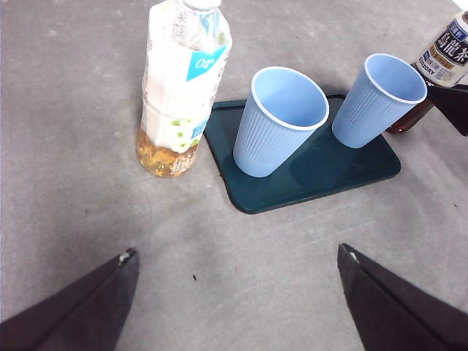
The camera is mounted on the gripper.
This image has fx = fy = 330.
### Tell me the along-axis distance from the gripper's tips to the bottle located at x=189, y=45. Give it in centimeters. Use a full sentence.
The approach-axis offset between the TCP and the bottle located at x=189, y=45 is 14.8cm.

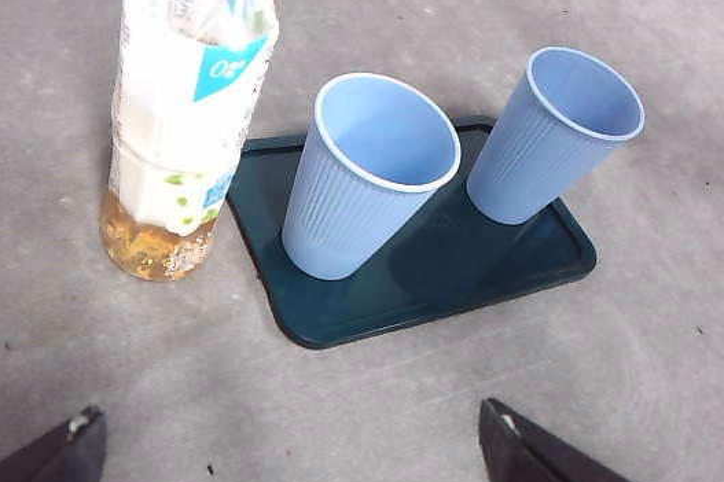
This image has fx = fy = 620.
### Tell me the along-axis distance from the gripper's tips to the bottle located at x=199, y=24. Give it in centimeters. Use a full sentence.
The approach-axis offset between the TCP and the bottle located at x=199, y=24 is 15.0cm.

